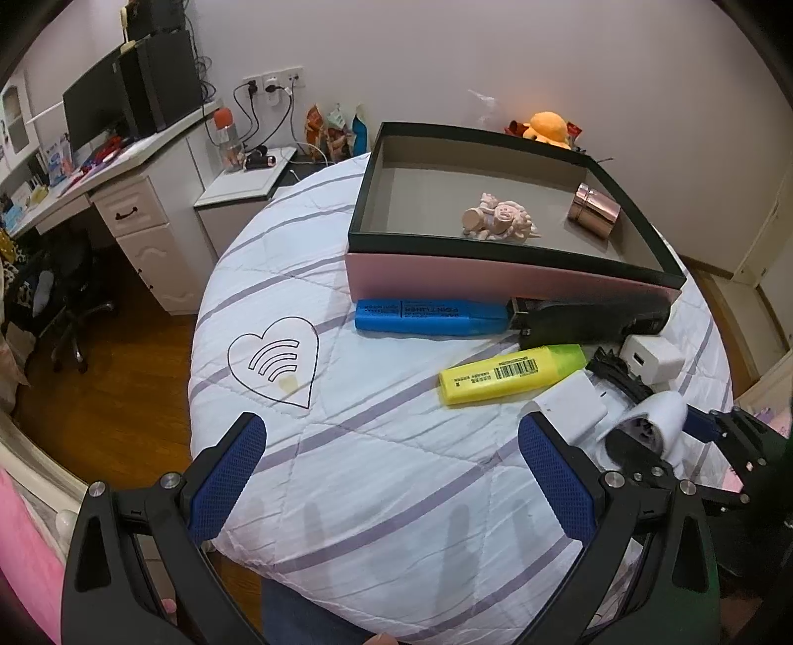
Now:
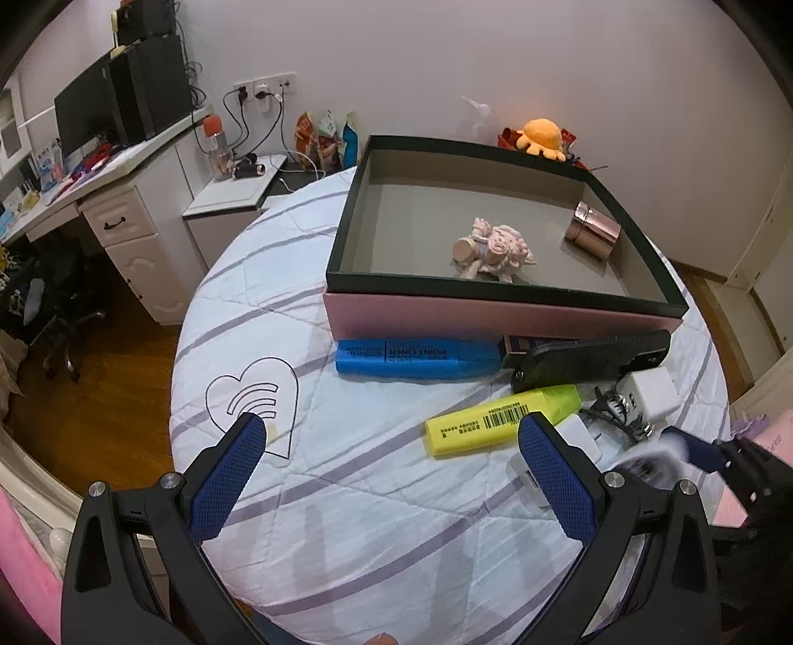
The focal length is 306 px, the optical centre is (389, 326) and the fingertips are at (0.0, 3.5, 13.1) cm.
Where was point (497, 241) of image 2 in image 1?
[503, 211]
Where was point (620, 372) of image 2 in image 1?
[622, 334]
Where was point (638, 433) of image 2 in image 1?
[641, 394]
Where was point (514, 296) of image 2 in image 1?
[520, 258]
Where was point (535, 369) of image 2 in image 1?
[541, 326]
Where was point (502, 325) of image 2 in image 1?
[509, 286]
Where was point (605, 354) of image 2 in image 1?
[608, 316]
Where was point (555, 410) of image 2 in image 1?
[561, 366]
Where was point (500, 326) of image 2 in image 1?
[508, 287]
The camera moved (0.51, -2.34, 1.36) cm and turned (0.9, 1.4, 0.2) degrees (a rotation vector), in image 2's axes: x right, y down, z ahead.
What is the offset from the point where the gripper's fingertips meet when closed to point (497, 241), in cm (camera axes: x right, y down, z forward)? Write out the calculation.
Same point in image 1: (503, 211)
Lens distortion: too large to triangulate
Estimated depth ≈ 18.1 cm
Right of the camera ≈ 6.9 cm
Down from the camera ≈ -5.4 cm
Offset = (right, down, depth) - fingertips = (6.9, -5.4, 18.1) - (0.0, 3.5, 13.1) = (6.9, -8.9, 5.0) cm
Between the fingers? no
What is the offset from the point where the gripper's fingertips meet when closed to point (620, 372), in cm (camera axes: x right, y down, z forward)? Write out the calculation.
Same point in image 1: (622, 334)
Lens distortion: too large to triangulate
Estimated depth ≈ 17.3 cm
Right of the camera ≈ 16.7 cm
Down from the camera ≈ 3.3 cm
Offset = (right, down, depth) - fingertips = (16.7, 3.3, 17.3) - (0.0, 3.5, 13.1) = (16.7, -0.2, 4.2) cm
Between the fingers? no
